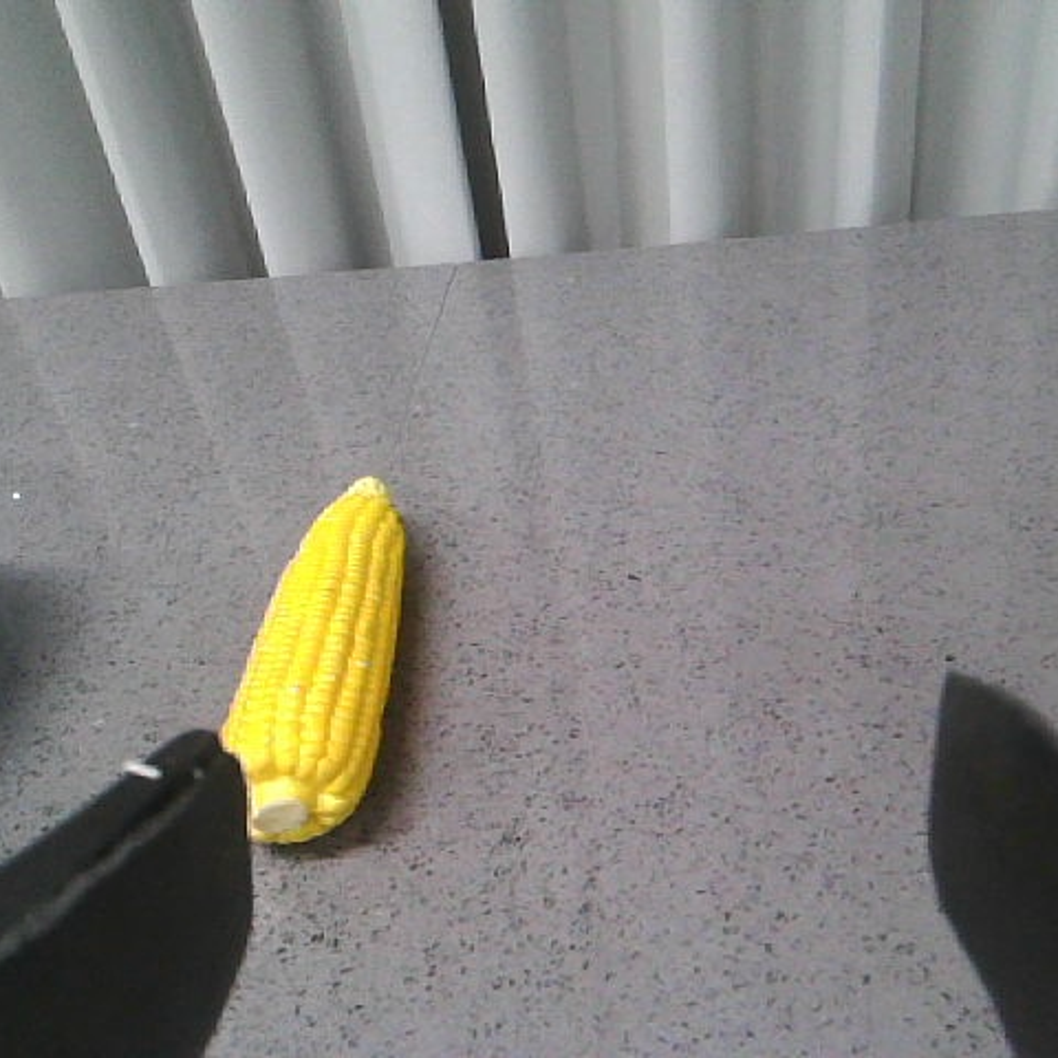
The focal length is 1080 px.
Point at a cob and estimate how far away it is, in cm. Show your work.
Position in the image: (305, 715)
Edges: (254, 647), (388, 674)
Apparent size = sqrt((388 - 254)^2 + (674 - 647)^2) = 137 px
True size ≈ 4.5 cm
Distance = focal length * true size / apparent size = 1080 * 4.5 / 137 = 35.5 cm
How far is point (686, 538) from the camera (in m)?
0.461
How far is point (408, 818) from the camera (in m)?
0.355
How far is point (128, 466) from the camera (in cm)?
56.2
